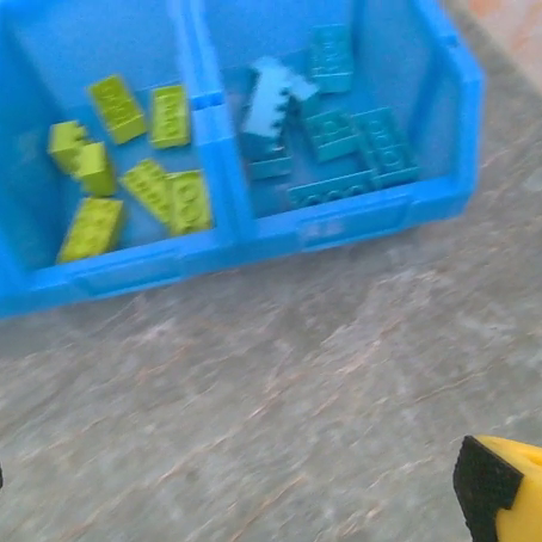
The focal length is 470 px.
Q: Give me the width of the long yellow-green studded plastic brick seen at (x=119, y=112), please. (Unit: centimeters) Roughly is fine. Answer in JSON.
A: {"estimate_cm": 3}
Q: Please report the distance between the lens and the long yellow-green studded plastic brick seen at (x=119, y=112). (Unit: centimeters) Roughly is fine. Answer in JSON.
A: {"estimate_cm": 41}
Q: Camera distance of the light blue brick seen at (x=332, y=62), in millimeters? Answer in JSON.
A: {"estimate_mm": 398}
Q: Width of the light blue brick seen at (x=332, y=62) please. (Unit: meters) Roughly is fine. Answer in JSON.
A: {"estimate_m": 0.04}
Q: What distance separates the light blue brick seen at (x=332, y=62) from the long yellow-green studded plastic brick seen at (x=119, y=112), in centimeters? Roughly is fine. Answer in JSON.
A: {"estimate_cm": 19}
